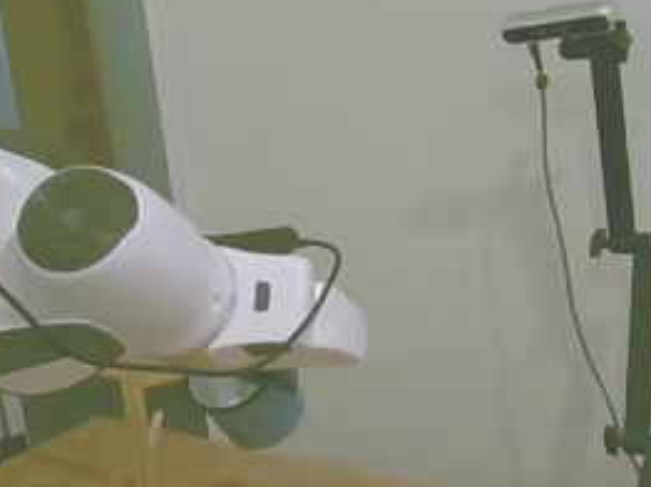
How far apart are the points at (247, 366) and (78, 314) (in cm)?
19.1
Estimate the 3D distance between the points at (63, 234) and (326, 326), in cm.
20.5
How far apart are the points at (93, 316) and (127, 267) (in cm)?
4.9
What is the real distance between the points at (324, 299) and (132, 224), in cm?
17.6
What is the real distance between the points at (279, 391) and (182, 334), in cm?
21.2
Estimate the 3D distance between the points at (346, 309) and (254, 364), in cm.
8.7
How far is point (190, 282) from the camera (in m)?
0.59
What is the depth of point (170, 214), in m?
0.57
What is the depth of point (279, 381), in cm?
78.7
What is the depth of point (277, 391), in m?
0.81
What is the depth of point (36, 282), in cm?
55.3
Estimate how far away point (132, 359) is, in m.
0.74
